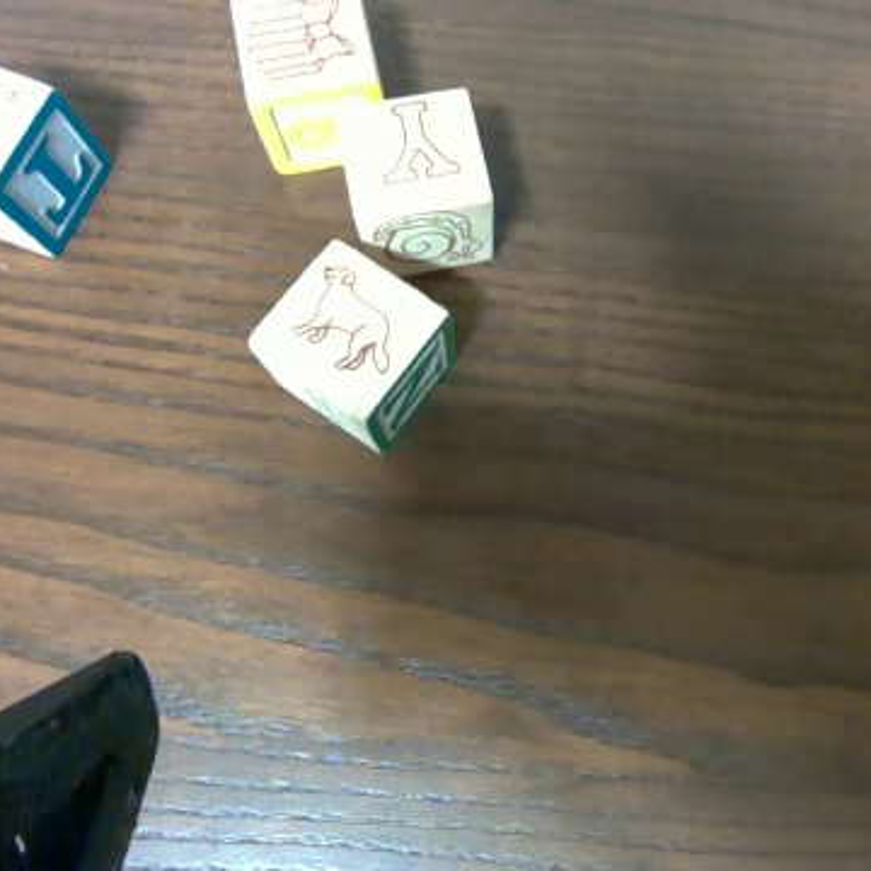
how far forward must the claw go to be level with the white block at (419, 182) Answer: 10.2 cm.
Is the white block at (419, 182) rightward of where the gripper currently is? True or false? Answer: False.
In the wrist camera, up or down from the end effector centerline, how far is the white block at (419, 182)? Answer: 5.0 cm up.
